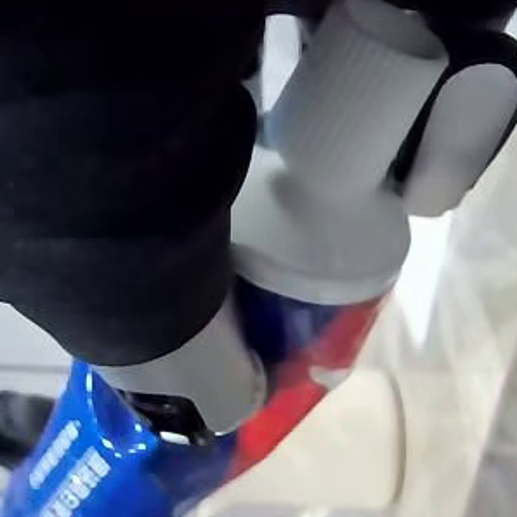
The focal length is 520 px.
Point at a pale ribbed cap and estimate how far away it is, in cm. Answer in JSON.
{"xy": [344, 115], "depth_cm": 8.4}
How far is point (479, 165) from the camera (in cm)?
10.4
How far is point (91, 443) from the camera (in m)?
0.119
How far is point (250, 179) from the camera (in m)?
0.094
